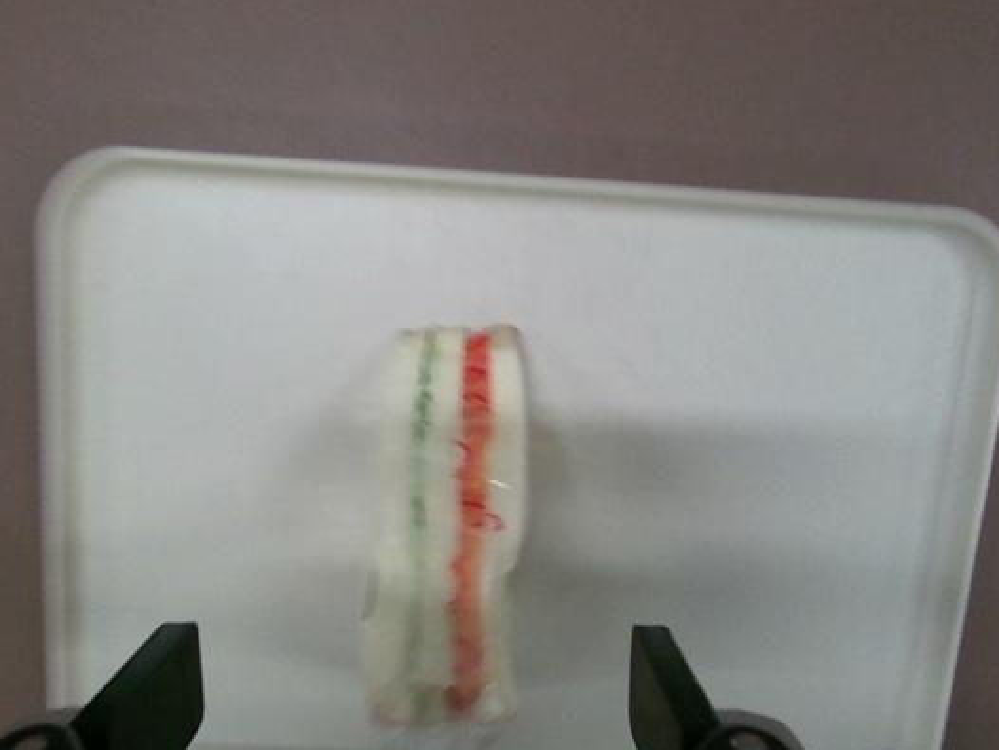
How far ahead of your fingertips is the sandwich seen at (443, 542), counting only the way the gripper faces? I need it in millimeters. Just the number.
107
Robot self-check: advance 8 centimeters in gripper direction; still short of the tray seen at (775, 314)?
Yes.
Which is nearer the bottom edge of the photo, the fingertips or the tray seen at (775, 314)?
The fingertips.
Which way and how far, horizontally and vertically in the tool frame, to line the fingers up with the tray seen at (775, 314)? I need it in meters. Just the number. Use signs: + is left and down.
(-0.135, -0.063)
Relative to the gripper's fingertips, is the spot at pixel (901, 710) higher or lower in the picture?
Lower.
